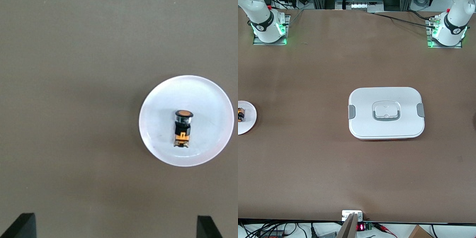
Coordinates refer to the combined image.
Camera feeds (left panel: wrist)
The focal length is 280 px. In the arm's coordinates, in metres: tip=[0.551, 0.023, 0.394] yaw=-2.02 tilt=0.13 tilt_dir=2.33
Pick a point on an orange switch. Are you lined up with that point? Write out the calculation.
Orange switch: pixel (181, 127)
Going straight down, the gripper lands at: (138, 106)
Offset right in the picture ≈ 0.083 m
Offset up in the picture ≈ -0.033 m
Picture right, in the arm's axes = (cos(yaw), sin(yaw)) = (cos(-2.02), sin(-2.02)) = (-0.434, -0.901)
Picture up, in the arm's axes = (-sin(yaw), cos(yaw)) = (0.901, -0.434)
Move = offset right × picture right + offset up × picture up = 0.083 × (-0.434, -0.901) + (-0.033) × (0.901, -0.434) = (-0.066, -0.060) m
Target = tip + move = (0.551, 0.023) + (-0.066, -0.060) = (0.485, -0.037) m
Distance to move = √((-0.066)² + (-0.060)²) = 0.089 m
Lined up (within 0.02 m)? 0.089 ≥ 0.02, so no
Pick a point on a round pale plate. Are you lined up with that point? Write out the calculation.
Round pale plate: pixel (215, 142)
Going straight down, the gripper lands at: (138, 106)
Offset right in the picture ≈ 0.156 m
Offset up in the picture ≈ -0.073 m
Picture right, in the arm's axes = (cos(yaw), sin(yaw)) = (cos(-2.02), sin(-2.02)) = (-0.434, -0.901)
Picture up, in the arm's axes = (-sin(yaw), cos(yaw)) = (0.901, -0.434)
Move = offset right × picture right + offset up × picture up = 0.156 × (-0.434, -0.901) + (-0.073) × (0.901, -0.434) = (-0.133, -0.109) m
Target = tip + move = (0.551, 0.023) + (-0.133, -0.109) = (0.418, -0.086) m
Distance to move = √((-0.133)² + (-0.109)²) = 0.172 m
Lined up (within 0.02 m)? 0.172 ≥ 0.02, so no
